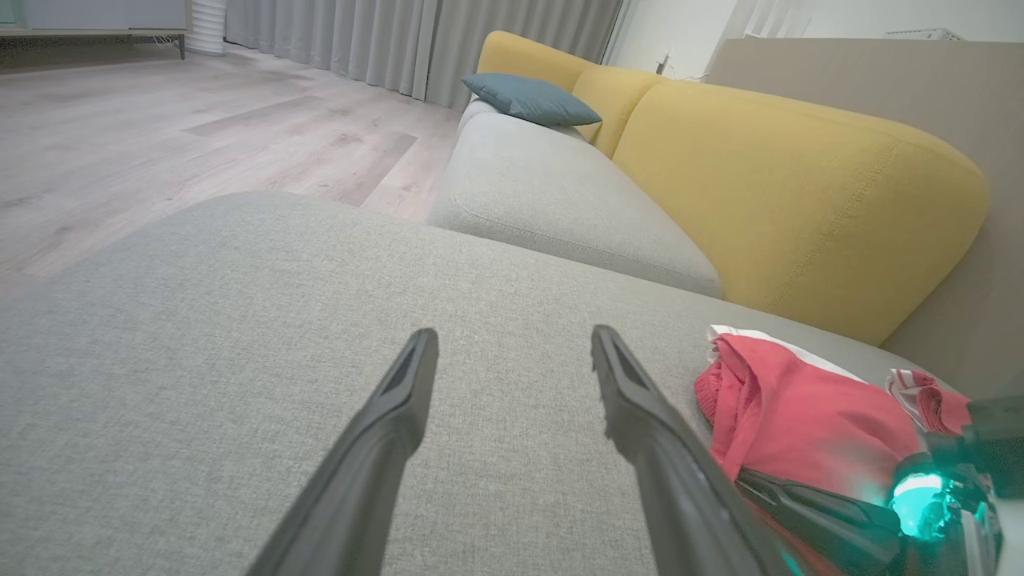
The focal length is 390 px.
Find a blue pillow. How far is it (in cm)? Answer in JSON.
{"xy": [527, 97], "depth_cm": 160.1}
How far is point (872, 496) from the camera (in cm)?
21.8
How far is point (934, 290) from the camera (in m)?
0.689
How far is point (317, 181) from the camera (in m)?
1.365
